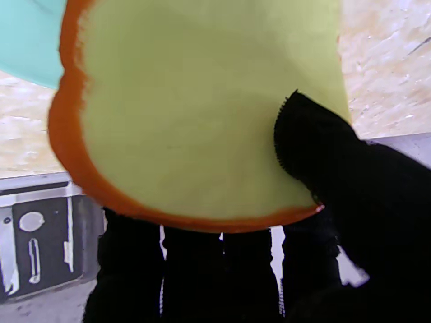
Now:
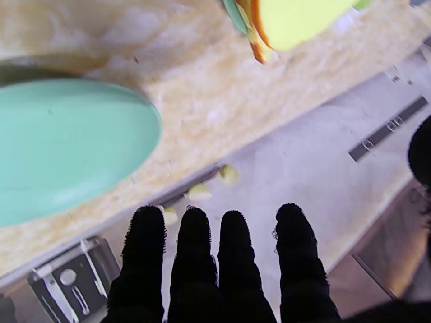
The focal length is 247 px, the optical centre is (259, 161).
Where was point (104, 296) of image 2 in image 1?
[70, 269]
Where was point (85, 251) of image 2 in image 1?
[69, 196]
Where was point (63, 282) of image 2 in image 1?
[22, 226]
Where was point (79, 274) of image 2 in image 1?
[48, 223]
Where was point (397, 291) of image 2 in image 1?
out of view
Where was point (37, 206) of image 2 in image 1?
[48, 65]
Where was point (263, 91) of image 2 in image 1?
[371, 74]
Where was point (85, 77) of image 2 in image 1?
out of view
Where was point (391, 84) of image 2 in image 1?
out of view
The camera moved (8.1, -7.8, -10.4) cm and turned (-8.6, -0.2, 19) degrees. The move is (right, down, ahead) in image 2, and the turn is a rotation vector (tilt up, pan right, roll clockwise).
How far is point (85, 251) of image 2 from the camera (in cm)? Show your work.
Match in image 1: (69, 196)
Lens distortion: small
Without the rotation = (69, 196) rotated by (8.6, 0.2, -19) degrees = (91, 217)
Parallax in y = 217 − 251 = -34 px
Pixels from centre = 217 − 161 = 56 px
Depth = (focal length × move down − pixels from centre × move ahead) / parallax = (247 × (-7.8) − 56 × (-10.4)) / (-34) = (-1926.6 − (-582.4)) / (-34) = -1344.2 / (-34) = 39.5 cm
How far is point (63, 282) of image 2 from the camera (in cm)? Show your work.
Match in image 1: (22, 226)
Lens distortion: small
Without the rotation = (22, 226) rotated by (8.6, 0.2, -19) degrees = (61, 257)
Parallax in y = 257 − 282 = -25 px
Pixels from centre = 257 − 161 = 96 px
Depth = (focal length × move down − pixels from centre × move ahead) / parallax = (247 × (-7.8) − 96 × (-10.4)) / (-25) = (-1926.6 − (-998.4)) / (-25) = -928.2 / (-25) = 37.1 cm
